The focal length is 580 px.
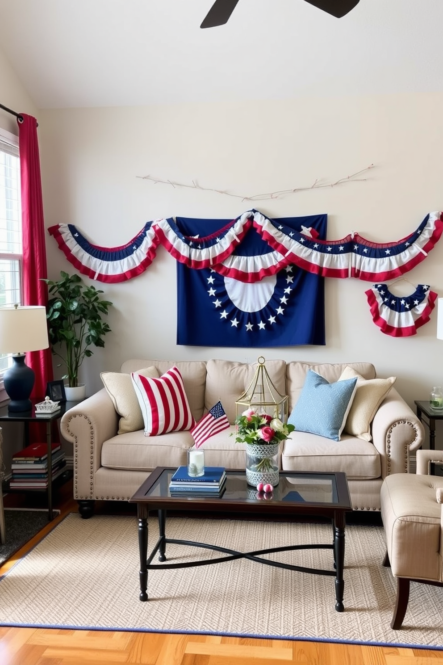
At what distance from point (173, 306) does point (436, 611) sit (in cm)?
268

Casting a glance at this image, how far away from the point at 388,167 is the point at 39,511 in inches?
129

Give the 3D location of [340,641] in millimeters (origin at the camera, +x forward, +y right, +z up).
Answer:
(2297, 471, -1227)

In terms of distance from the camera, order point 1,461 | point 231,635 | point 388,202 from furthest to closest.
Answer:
point 388,202
point 1,461
point 231,635

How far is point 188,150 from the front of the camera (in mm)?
4277

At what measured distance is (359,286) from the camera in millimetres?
4188

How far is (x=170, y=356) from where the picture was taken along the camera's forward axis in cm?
443

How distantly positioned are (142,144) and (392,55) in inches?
72.4

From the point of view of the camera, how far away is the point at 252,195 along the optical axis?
424 centimetres

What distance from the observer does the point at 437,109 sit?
4016 millimetres

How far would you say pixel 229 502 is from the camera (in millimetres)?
2529

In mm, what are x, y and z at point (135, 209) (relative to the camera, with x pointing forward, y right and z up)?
(4363, -645, 925)

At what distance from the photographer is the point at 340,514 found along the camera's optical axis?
2.48 meters

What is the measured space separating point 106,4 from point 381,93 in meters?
1.92

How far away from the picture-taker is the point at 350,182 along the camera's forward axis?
413cm

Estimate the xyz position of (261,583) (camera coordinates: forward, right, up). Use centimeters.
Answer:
(274, 19, -119)

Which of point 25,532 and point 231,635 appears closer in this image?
point 231,635

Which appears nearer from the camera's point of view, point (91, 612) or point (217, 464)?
point (91, 612)

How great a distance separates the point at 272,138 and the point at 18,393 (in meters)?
2.49

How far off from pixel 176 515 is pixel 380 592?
1340 millimetres

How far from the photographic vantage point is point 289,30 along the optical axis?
363 cm

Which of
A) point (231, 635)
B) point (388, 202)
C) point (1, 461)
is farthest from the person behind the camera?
point (388, 202)

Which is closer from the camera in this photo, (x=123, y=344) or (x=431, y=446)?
(x=431, y=446)
